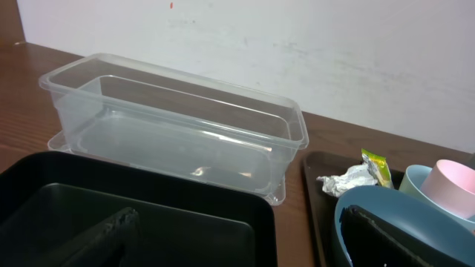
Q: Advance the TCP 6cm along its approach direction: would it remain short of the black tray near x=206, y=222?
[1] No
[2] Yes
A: [2]
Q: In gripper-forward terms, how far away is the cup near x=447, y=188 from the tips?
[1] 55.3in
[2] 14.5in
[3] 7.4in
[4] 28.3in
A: [3]
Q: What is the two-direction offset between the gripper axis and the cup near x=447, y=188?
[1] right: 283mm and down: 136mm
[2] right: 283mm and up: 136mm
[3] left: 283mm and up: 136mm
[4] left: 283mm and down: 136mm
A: [1]
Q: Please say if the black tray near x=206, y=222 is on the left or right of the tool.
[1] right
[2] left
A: [2]
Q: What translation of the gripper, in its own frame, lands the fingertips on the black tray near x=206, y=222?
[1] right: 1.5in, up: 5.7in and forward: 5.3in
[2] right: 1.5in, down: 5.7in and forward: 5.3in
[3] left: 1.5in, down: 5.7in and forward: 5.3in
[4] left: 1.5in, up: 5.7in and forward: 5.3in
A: [3]
